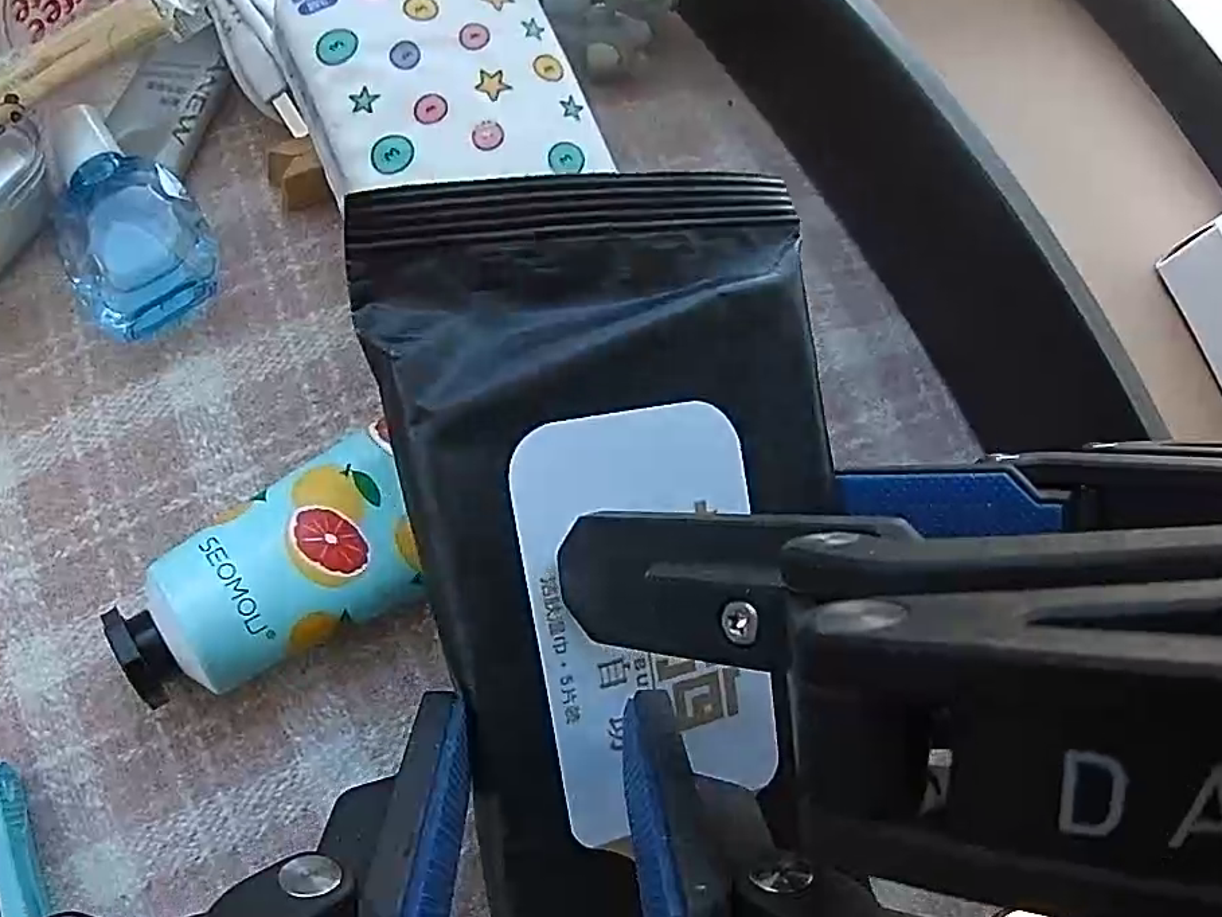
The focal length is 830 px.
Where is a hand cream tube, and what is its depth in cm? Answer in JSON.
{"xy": [285, 568], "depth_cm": 13.3}
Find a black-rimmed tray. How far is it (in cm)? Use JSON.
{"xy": [904, 153], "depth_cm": 18.0}
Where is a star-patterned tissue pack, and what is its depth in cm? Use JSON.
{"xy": [445, 73], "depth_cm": 15.8}
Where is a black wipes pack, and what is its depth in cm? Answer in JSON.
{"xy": [594, 339], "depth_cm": 11.9}
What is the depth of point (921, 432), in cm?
20.1
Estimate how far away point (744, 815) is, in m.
0.088
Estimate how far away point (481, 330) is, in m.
0.116
